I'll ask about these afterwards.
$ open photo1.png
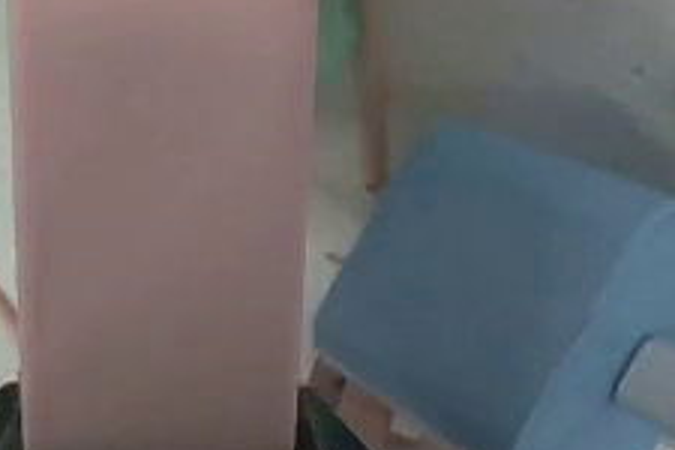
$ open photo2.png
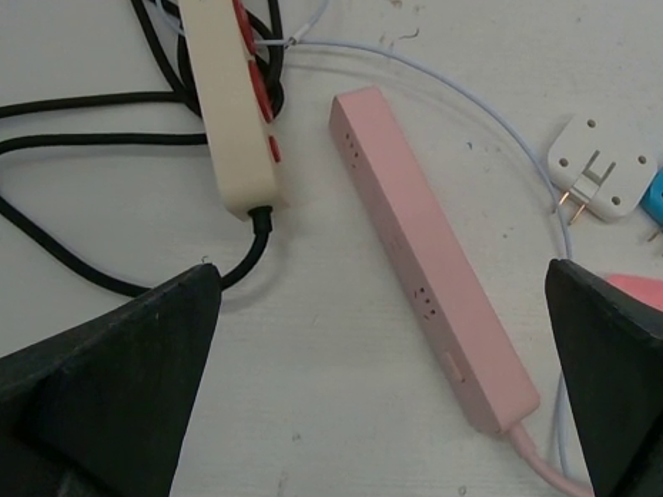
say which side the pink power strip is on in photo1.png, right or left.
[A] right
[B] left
B

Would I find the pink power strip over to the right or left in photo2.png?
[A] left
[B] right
B

